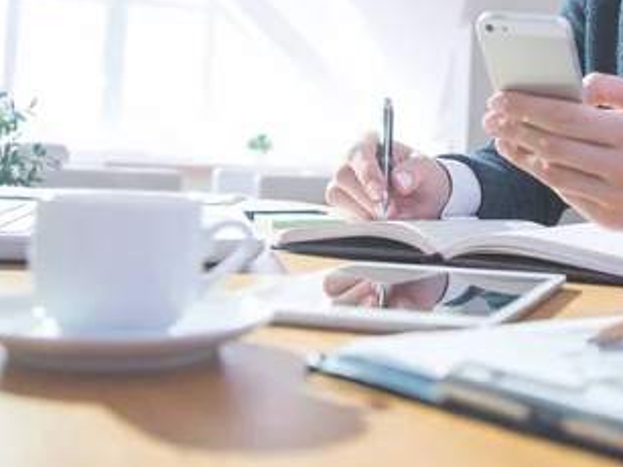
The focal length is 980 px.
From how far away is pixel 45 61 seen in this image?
5918 millimetres

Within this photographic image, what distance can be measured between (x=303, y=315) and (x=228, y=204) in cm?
91

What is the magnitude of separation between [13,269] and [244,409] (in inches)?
18.2

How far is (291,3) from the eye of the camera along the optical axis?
18.3 ft

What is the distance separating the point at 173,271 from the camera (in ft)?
1.52

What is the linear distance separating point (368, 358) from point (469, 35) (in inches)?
140

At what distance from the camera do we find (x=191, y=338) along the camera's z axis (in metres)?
0.44

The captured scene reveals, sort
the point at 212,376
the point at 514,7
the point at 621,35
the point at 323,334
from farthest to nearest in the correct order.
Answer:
the point at 514,7 → the point at 621,35 → the point at 323,334 → the point at 212,376

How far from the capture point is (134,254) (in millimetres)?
459

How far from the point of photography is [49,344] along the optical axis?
1.43 feet

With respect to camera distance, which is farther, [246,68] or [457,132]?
[246,68]

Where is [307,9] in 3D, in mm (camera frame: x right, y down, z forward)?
(-20, -1251, 5497)

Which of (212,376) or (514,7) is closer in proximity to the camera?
(212,376)

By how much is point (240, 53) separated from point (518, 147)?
18.3ft

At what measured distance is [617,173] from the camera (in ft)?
2.32

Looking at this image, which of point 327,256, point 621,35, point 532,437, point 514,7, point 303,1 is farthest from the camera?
point 303,1

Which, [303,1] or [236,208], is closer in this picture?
[236,208]

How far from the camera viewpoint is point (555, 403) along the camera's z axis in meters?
0.36

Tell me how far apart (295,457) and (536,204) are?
104 centimetres

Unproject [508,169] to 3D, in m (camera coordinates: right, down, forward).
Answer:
(0.26, -0.09, 1.30)

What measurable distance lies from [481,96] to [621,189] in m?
3.24

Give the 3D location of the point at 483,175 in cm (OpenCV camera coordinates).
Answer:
(22, -7, 124)

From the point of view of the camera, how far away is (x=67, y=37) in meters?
5.95
